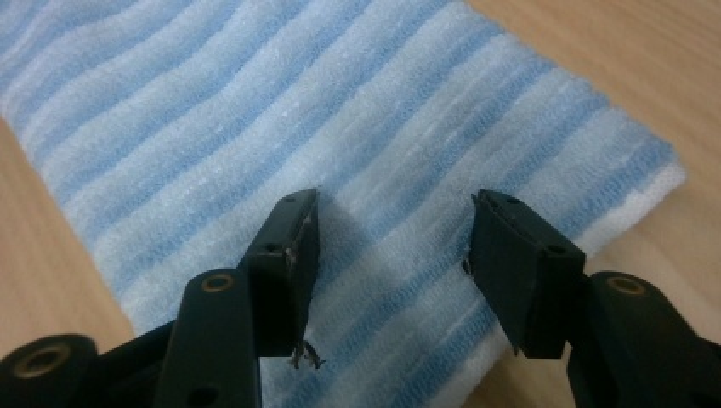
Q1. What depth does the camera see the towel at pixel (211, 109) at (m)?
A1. ~0.123 m

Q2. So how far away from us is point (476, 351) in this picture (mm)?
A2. ~86 mm

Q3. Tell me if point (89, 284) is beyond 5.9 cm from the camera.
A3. yes

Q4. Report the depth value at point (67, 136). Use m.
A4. ~0.121 m

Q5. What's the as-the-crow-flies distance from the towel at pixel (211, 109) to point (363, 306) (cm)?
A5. ~8.2 cm

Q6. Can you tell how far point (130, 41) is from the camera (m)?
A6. ~0.139 m

